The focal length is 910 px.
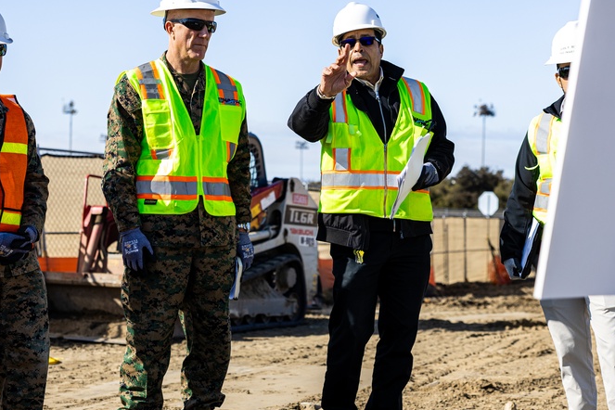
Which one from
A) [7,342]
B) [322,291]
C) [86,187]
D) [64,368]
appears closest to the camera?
[7,342]

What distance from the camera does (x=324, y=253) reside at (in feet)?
87.2

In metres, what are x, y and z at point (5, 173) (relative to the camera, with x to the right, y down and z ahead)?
(-1.45, -0.15, 4.46)

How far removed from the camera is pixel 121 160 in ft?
15.1

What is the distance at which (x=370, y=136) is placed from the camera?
4924 mm

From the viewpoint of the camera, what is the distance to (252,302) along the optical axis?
12.4 metres

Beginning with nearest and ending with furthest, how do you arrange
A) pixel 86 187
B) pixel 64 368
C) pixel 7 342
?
pixel 7 342
pixel 64 368
pixel 86 187

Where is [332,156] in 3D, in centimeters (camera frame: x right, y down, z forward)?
(14, -26, 494)

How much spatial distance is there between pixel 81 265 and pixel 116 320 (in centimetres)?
83

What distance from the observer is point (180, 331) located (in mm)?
11227

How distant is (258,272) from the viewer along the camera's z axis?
1219cm

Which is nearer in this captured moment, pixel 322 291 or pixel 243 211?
pixel 243 211

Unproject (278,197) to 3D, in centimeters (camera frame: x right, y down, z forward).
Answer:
(-40, -11, 1280)

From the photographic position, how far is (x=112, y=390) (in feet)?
25.2

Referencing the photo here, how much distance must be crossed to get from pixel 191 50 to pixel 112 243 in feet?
26.3

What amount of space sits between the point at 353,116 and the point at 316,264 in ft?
29.0

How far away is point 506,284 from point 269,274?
12.2m

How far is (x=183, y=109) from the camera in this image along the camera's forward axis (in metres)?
4.68

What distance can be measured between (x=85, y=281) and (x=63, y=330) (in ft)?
2.16

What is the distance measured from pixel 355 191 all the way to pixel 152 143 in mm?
1091

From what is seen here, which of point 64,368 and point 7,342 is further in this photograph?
point 64,368

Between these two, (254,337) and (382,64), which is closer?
(382,64)

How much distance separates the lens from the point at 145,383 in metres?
4.64
